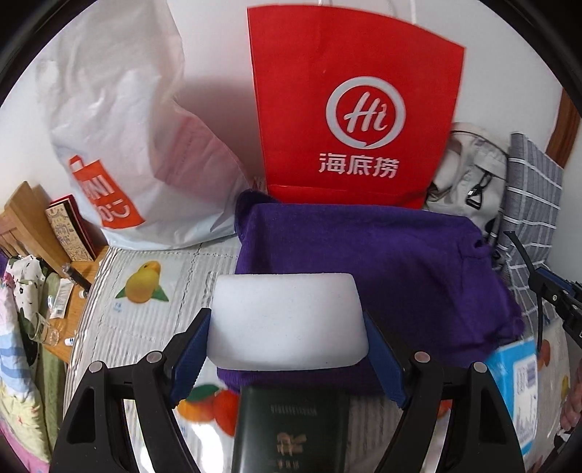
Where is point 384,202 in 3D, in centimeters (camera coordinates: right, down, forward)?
(13.2, -6.8, 27.8)

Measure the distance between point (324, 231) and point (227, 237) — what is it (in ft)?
0.42

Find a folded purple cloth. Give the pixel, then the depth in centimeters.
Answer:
[382,262], 26.3 centimeters

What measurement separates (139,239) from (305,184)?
0.23m

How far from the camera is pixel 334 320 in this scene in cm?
10.3

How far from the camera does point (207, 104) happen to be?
0.27 meters

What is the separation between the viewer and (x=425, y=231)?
28.3 cm

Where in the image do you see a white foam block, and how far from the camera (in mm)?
(287, 320), 103 mm

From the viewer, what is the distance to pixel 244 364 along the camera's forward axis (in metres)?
0.09

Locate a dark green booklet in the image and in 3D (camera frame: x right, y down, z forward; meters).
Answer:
[291,429], at (0.002, 0.117, 0.114)

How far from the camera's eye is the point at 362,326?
10.3 cm

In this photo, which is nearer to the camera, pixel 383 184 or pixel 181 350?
pixel 181 350

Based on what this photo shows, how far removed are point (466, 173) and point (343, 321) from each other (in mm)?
317

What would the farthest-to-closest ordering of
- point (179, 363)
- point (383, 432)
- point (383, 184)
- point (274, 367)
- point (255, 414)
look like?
point (383, 184) > point (383, 432) > point (255, 414) > point (274, 367) > point (179, 363)

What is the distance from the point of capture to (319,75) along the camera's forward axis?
0.16 metres

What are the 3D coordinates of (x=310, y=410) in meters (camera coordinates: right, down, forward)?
(0.016, 0.106, 0.123)

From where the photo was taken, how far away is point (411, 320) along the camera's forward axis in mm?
215

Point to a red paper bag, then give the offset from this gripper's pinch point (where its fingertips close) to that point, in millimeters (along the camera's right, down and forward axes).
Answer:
[352, 102], offset (65, -185, 48)

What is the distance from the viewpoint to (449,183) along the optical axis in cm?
26.1

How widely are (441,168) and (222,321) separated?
1.138 feet

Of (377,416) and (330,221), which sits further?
(330,221)

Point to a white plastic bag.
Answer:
[120,127]
